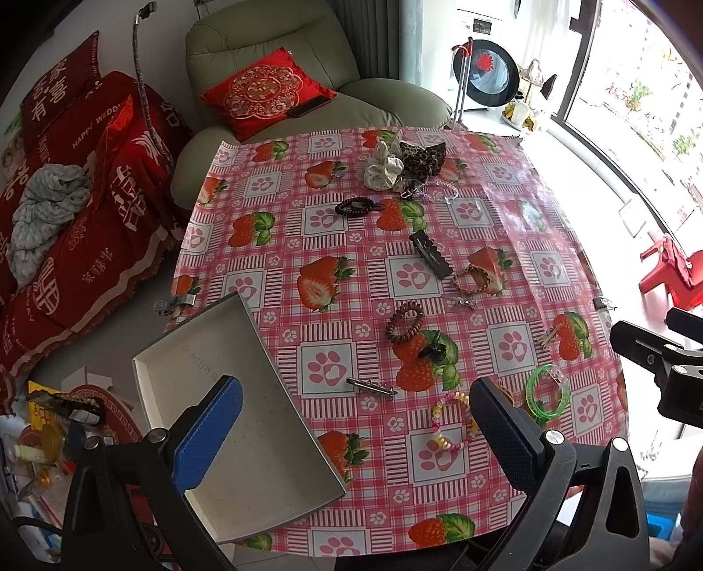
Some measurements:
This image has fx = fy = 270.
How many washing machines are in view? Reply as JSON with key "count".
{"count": 1}
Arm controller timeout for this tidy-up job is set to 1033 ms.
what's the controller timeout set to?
1033 ms
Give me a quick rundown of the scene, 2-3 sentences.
A table with a pink checked cloth, printed with strawberries and paw prints, has bracelets, hair accessories and a shallow open box on it. Behind it is a green armchair with a red cushion, and a sofa with red covers is on the left. A front-load washer stands at the back near a large bright window on the right.
Which of the empty grey tray at (249,395) or the spot at pixel (285,281) is the shorter distance from the camera?
empty grey tray at (249,395)
For this image, determine the depth of the spot at pixel (462,239). I need it in centimetres. Leave out the unit.
40.8
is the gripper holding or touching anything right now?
nothing that I can see
